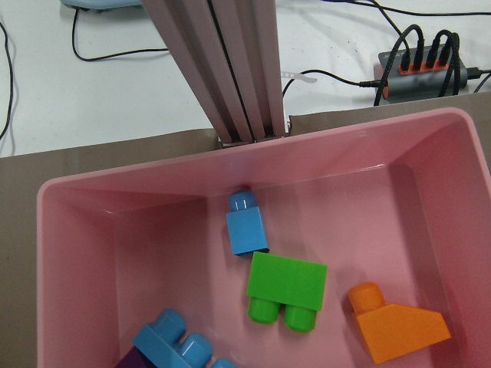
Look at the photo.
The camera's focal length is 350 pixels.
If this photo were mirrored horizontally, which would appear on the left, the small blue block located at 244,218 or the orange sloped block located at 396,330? The orange sloped block.
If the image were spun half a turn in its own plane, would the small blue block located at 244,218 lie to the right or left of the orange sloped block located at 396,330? Right.
